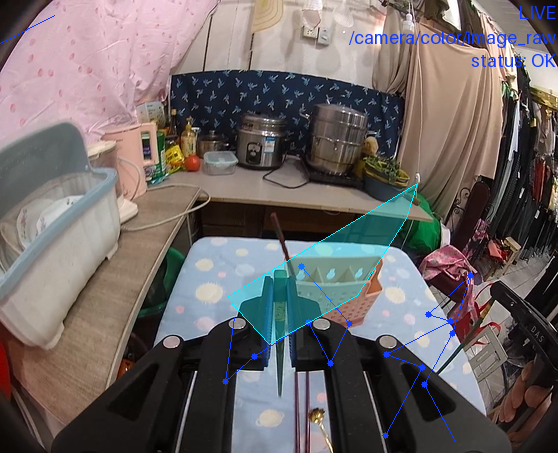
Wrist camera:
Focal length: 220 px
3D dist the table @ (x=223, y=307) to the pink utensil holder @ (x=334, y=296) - 8.9 inches
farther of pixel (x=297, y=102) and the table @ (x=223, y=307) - Pixel (x=297, y=102)
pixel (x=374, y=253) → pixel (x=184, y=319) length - 21.7 inches
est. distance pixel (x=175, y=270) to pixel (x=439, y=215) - 64.9 inches
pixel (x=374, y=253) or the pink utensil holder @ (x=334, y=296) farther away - Pixel (x=374, y=253)
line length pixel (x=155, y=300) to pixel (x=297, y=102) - 46.1 inches
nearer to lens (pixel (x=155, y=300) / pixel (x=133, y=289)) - Pixel (x=133, y=289)
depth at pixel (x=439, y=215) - 48.7 inches
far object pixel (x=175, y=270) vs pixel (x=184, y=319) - Pixel (x=175, y=270)
